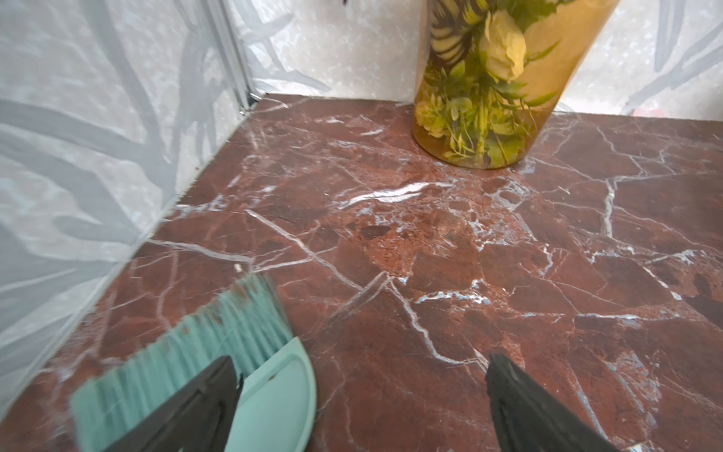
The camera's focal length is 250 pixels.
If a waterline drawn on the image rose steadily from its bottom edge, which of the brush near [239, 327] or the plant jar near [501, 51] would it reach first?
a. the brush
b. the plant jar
a
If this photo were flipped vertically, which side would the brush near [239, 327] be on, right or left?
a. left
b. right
a
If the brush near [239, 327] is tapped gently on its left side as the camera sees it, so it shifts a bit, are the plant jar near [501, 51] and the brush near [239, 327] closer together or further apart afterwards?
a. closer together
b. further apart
a
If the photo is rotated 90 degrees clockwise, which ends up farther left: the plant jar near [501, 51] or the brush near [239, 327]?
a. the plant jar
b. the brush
b
